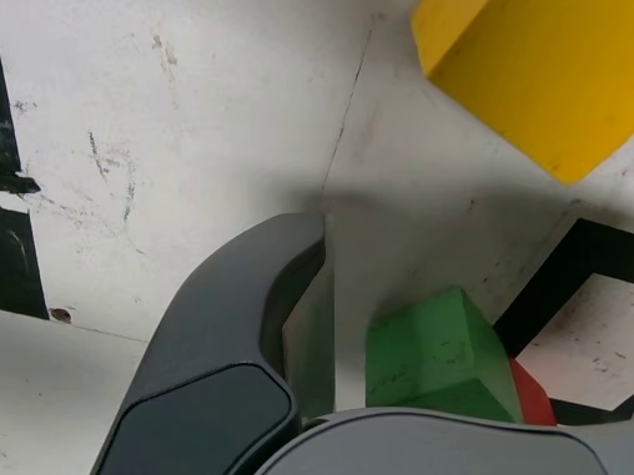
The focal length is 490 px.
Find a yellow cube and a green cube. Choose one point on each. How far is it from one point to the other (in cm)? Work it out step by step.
Yellow cube: pixel (575, 61), depth ≈ 8.4 cm
Green cube: pixel (438, 360), depth ≈ 15.3 cm
Offset in the image plane ≈ 6.4 cm
Depth offset = 15.3 - 8.4 = 6.9 cm
Total distance = sqrt(offset in the image plane^2 + depth offset^2) = sqrt(6.4^2 + 6.9^2) = 9.4 cm
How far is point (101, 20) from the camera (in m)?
0.118
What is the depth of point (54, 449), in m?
0.278
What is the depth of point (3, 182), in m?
0.152
